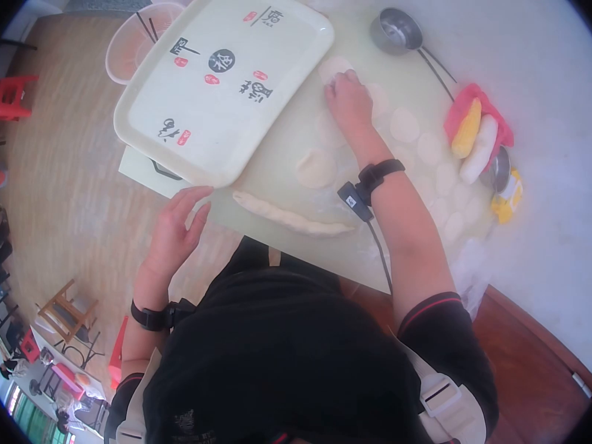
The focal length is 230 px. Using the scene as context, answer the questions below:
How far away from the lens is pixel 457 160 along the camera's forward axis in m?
0.459

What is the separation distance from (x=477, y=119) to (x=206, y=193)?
64.0 cm

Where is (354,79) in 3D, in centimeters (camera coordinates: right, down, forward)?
(9.6, -23.5, 31.4)

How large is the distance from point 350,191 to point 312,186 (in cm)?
9.2

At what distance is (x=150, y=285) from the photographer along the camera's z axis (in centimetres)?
26.0

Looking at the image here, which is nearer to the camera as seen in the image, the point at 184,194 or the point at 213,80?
the point at 184,194

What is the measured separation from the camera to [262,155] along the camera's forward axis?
1.267ft

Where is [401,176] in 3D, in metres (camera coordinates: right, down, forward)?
(0.156, -0.067, 0.307)

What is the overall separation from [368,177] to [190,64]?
368mm

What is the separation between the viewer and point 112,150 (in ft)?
2.925

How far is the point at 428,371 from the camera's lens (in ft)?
0.489

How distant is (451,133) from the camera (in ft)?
1.436

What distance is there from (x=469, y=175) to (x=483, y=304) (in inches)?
14.82

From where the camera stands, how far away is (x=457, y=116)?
429 mm

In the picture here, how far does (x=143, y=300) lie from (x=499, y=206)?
0.897m

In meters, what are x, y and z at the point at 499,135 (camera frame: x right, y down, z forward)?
(0.564, -0.237, 0.404)

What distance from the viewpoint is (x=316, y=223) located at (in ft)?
1.451

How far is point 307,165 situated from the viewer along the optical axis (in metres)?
0.413

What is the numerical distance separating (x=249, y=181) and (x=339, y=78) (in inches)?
9.49
